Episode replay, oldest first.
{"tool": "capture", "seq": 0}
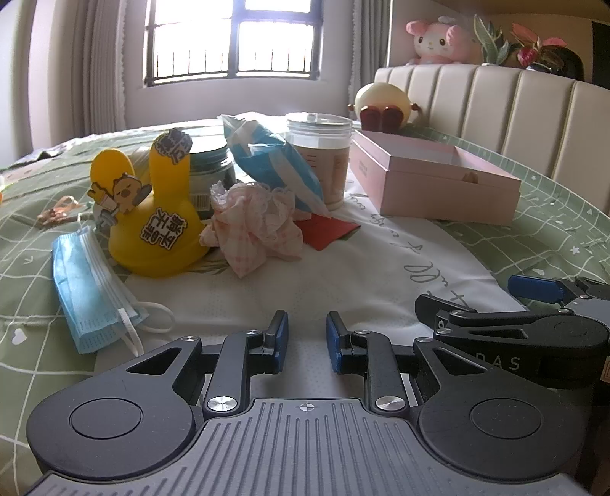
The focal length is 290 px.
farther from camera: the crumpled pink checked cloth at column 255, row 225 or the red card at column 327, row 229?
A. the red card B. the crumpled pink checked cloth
A.

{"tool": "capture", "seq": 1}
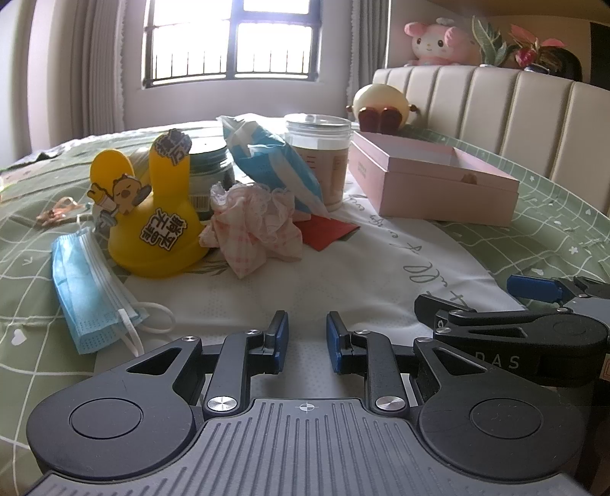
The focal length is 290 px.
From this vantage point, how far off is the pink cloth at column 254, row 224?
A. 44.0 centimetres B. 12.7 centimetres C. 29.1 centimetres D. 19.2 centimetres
D.

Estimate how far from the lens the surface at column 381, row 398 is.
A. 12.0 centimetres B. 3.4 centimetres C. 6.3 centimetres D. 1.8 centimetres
C.

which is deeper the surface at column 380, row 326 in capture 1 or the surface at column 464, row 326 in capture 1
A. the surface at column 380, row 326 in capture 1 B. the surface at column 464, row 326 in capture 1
A.

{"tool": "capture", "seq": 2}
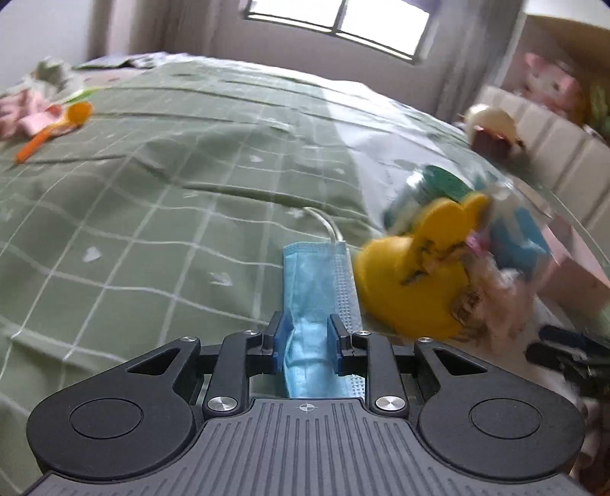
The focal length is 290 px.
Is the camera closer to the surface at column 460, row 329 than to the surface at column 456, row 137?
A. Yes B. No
A.

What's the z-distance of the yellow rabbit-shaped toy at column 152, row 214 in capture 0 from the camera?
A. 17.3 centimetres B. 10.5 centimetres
A.

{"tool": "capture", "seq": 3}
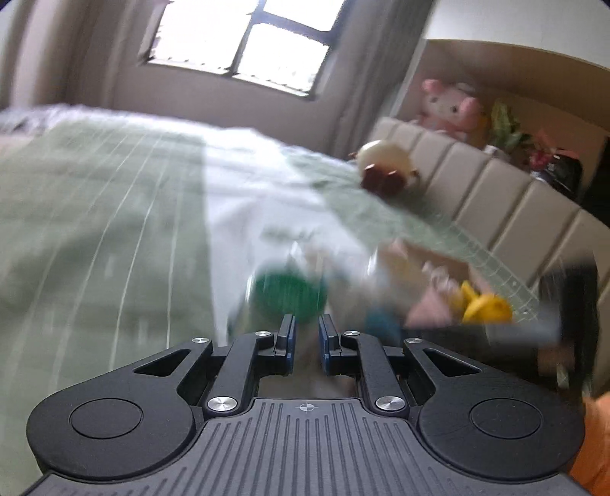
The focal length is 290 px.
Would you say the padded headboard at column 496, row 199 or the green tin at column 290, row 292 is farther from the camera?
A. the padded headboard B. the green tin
A.

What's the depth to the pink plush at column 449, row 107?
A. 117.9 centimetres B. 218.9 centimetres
A.

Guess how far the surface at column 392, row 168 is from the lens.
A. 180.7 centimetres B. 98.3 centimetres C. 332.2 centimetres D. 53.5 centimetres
B.

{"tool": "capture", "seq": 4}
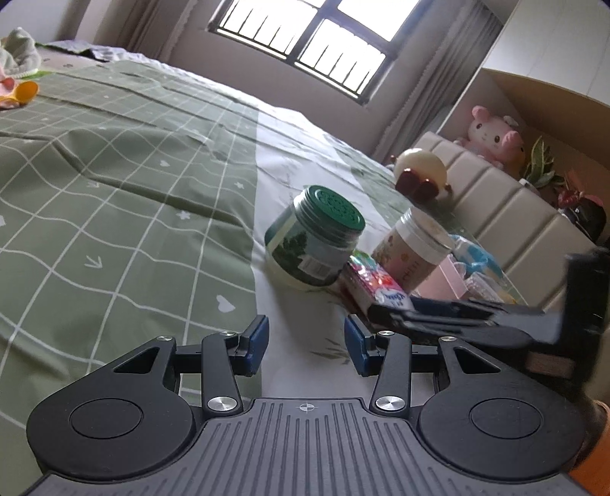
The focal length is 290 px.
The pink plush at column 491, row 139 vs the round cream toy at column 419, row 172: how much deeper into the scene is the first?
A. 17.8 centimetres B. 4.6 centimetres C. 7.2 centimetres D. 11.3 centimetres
A.

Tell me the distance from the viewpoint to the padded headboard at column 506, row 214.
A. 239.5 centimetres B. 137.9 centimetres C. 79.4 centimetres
C.

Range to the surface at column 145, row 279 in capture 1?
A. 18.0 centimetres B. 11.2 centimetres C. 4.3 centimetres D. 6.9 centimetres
A.

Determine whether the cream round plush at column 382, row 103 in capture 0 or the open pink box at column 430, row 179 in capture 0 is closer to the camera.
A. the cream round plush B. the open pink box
B.

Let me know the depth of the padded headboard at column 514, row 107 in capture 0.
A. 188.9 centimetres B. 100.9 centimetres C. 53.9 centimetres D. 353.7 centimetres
C.

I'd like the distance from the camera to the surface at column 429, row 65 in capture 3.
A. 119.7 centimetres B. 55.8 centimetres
A.

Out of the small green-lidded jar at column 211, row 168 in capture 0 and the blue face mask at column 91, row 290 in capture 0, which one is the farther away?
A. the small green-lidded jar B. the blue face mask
A.

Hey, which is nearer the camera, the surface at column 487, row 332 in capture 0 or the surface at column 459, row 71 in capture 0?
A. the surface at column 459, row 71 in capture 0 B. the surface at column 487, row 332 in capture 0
B.

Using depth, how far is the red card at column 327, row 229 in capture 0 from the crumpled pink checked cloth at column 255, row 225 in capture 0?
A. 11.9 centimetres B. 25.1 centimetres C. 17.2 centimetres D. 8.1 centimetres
D.

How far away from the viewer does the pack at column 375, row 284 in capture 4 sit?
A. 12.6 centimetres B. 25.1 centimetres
B.

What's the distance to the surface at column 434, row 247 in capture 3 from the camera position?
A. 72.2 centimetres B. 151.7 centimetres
A.

